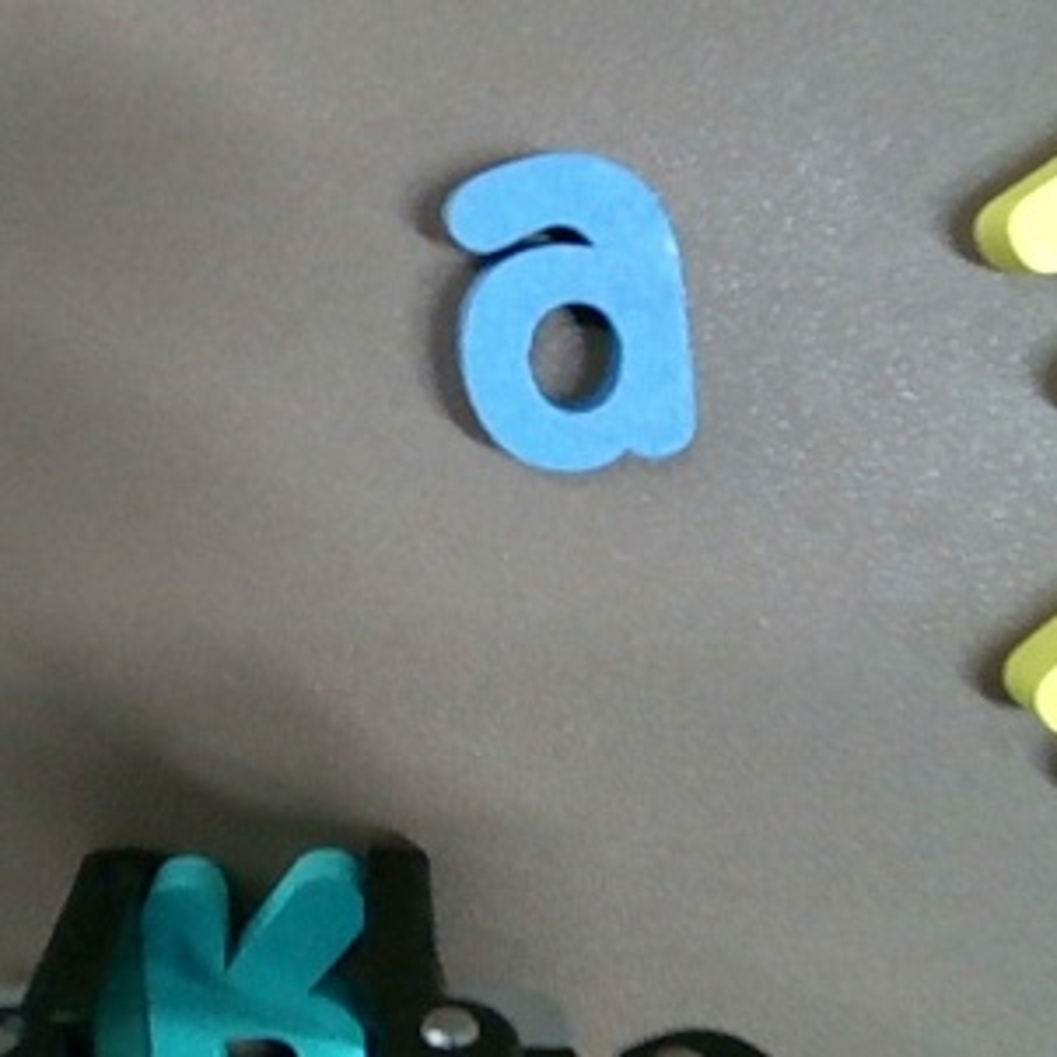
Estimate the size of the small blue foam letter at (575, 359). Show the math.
Actual size ~ 3.3 cm
Edges: (555, 154), (586, 471)
Size in pixels = sqrt((586 - 555)**2 + (471 - 154)**2) = 319 px
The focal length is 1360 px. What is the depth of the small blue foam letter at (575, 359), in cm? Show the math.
Distance from the camera = focal length * actual size / size in pixels = 1360 * 3.3 / 319 = 14.1 cm
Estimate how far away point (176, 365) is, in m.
0.149
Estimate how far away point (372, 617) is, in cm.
15.3
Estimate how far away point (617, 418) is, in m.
0.143
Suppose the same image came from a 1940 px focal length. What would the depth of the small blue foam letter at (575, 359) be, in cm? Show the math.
Distance from the camera = focal length * actual size / size in pixels = 1940 * 3.3 / 319 = 20.1 cm
